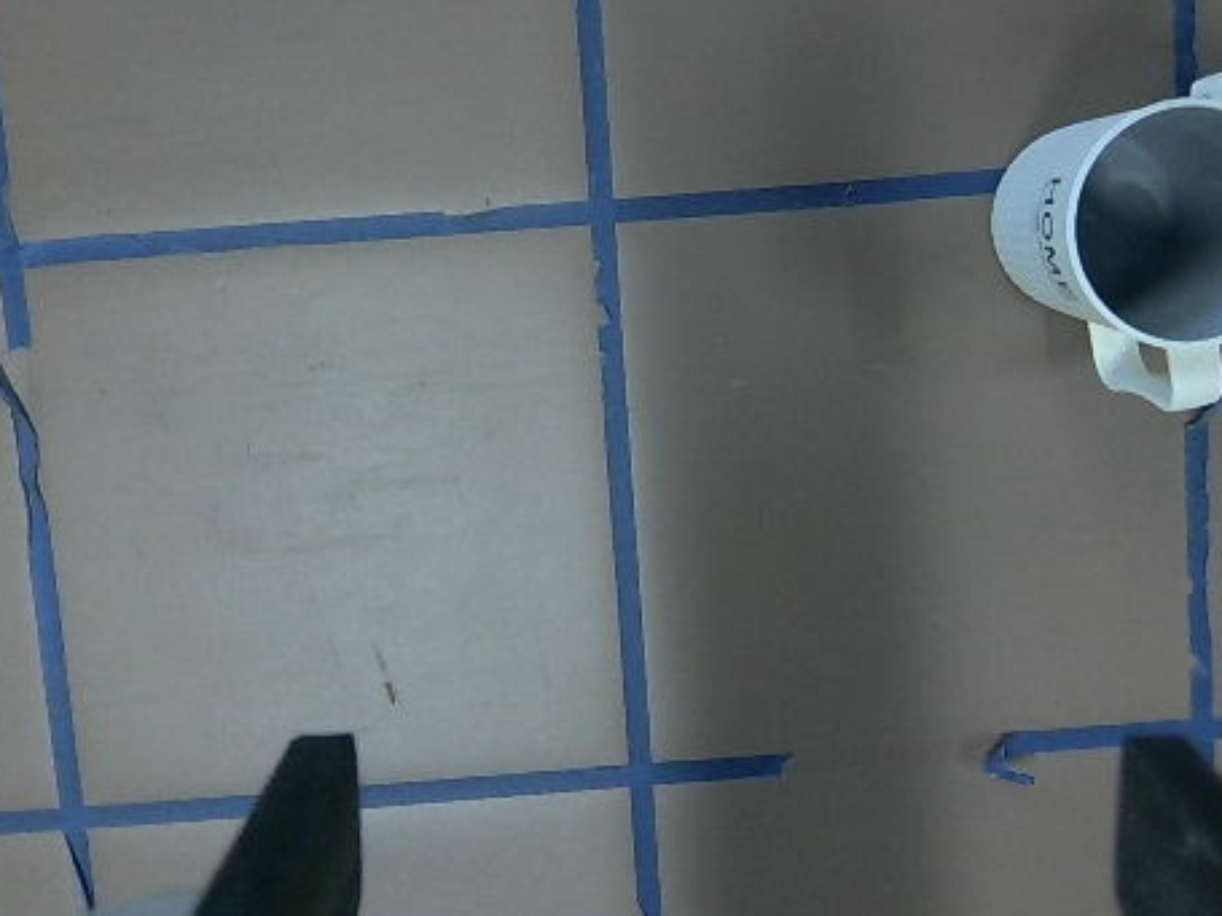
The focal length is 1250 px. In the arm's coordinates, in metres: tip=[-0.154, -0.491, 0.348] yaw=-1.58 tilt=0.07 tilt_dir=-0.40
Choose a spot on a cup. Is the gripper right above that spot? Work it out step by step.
Cup: at (1153, 221)
Going straight down, the gripper lands at: (648, 417)
Gap right in the image ≈ 0.205 m
Gap up in the image ≈ 0.076 m
Image right, in the arm's axes = (cos(yaw), sin(yaw)) = (cos(-1.58), sin(-1.58)) = (-0.009, -1.000)
Image up, in the arm's axes = (-sin(yaw), cos(yaw)) = (1.000, -0.009)
Move = gap right * image right + gap up * image up = 0.205 * (-0.009, -1.000) + 0.076 * (1.000, -0.009) = (0.074, -0.206) m
Goal = tip + move = (-0.154, -0.491) + (0.074, -0.206) = (-0.080, -0.697) m
Distance to move = sqrt(0.074^2 + (-0.206)^2) = 0.219 m
Lined up (within 0.02 m)? 0.219 >= 0.02, so no
